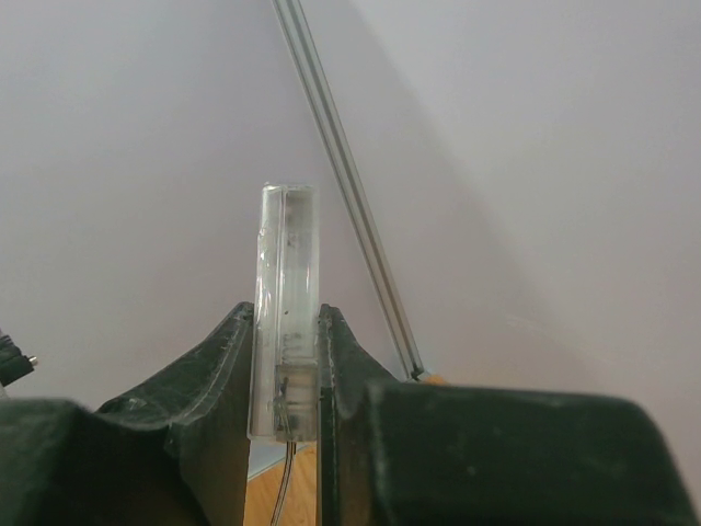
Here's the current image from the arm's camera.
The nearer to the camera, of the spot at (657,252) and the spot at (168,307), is the spot at (657,252).
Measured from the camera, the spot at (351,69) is 665 millimetres away.
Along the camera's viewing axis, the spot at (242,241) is 782 millimetres out.
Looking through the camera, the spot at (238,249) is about 782 millimetres away.
